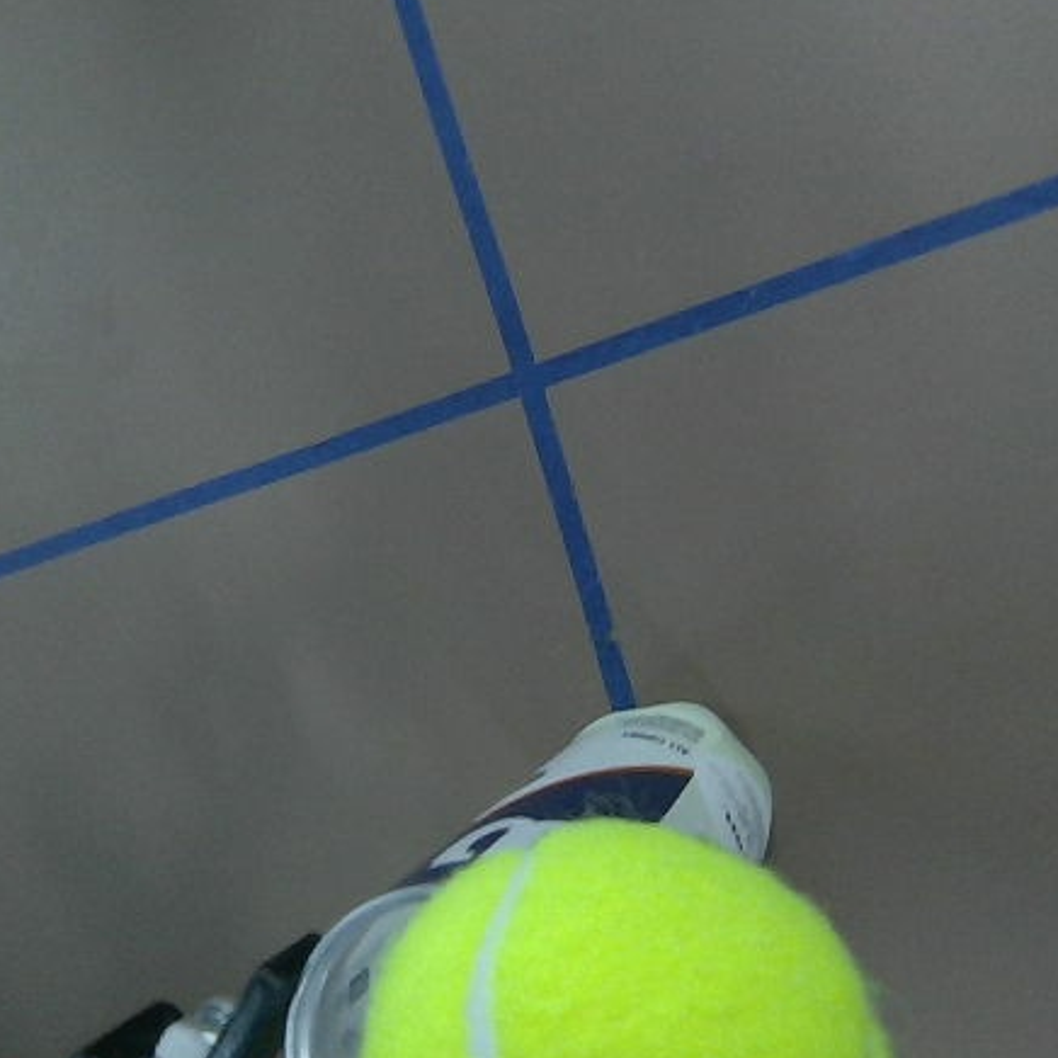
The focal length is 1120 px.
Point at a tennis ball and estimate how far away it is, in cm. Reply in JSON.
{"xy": [617, 974], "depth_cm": 13.2}
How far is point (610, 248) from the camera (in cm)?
41.3
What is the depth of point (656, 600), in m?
0.414
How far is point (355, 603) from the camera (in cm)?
45.8
